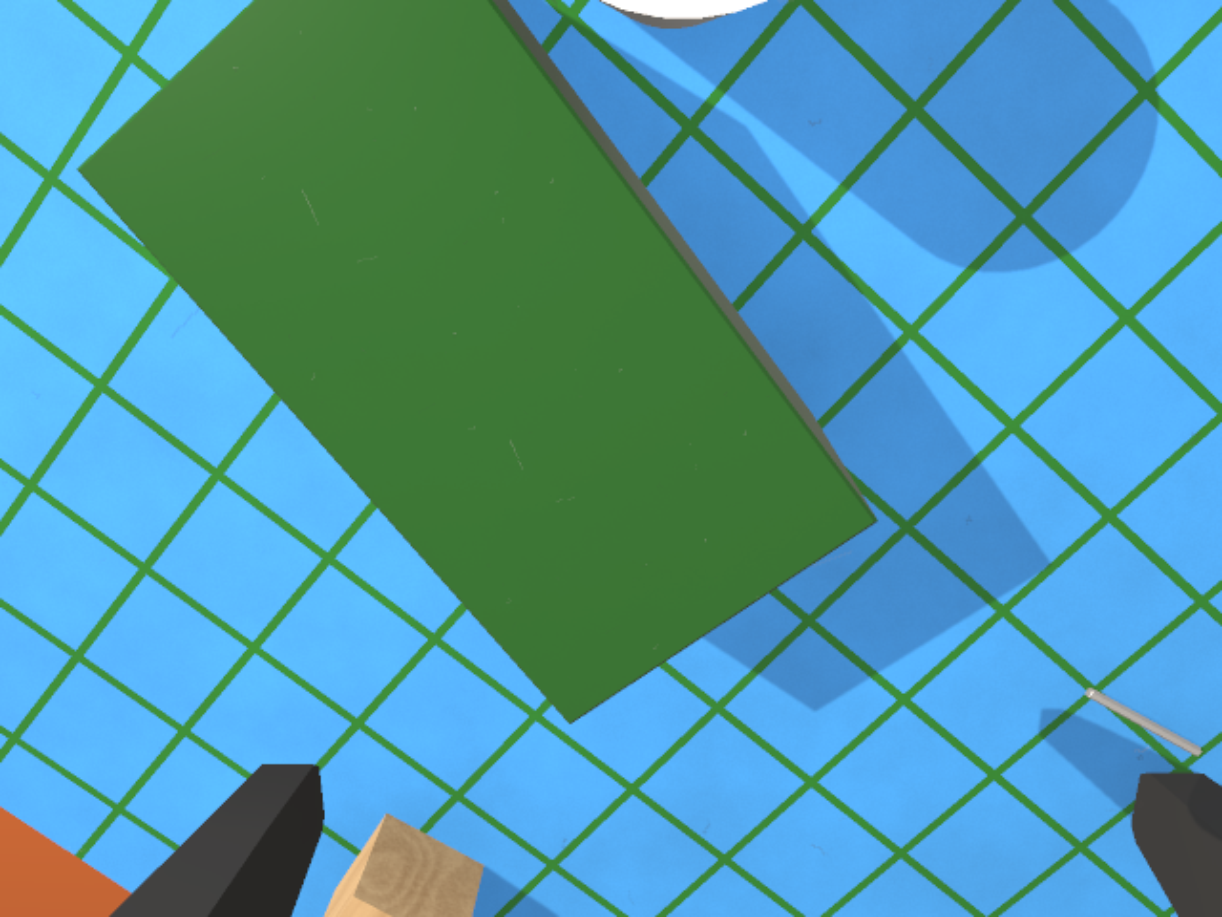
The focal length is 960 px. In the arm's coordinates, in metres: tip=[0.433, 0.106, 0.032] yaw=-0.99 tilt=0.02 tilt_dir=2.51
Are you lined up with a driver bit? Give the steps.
Driver bit: at (1142, 721)
Going straight down, the gripper lands at: (688, 481)
Offset right in the picture ≈ 0.154 m
Offset up in the picture ≈ -0.115 m
Picture right, in the arm's axes = (cos(yaw), sin(yaw)) = (cos(-0.99), sin(-0.99)) = (0.549, -0.836)
Picture up, in the arm's axes = (-sin(yaw), cos(yaw)) = (0.836, 0.549)
Move = offset right * picture right + offset up * picture up = 0.154 * (0.549, -0.836) + (-0.115) * (0.836, 0.549) = (-0.012, -0.192) m
New position = tip + move = (0.433, 0.106) + (-0.012, -0.192) = (0.421, -0.086) m
Length of the move = sqrt((-0.012)^2 + (-0.192)^2) = 0.192 m
Lined up (within 0.02 m)? 0.192 >= 0.02, so no
